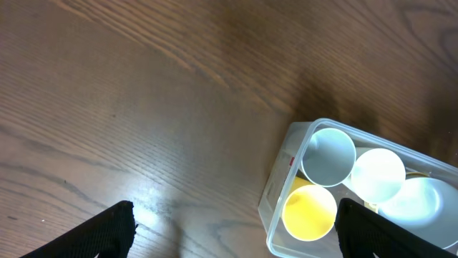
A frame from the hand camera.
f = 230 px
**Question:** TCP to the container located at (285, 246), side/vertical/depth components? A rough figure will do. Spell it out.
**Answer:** Seven centimetres right, twenty-one centimetres down and fourteen centimetres forward.

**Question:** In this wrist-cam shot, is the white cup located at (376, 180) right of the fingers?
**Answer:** Yep.

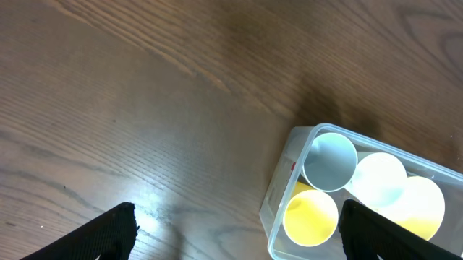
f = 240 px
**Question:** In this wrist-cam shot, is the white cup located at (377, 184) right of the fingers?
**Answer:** Yep.

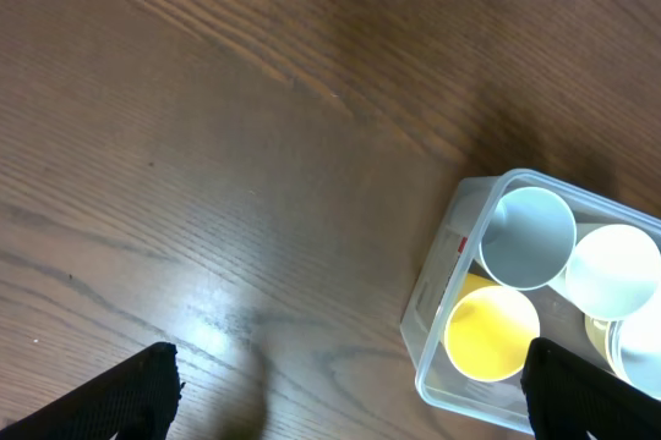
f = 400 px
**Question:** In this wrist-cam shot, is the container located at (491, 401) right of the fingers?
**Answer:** Yep.

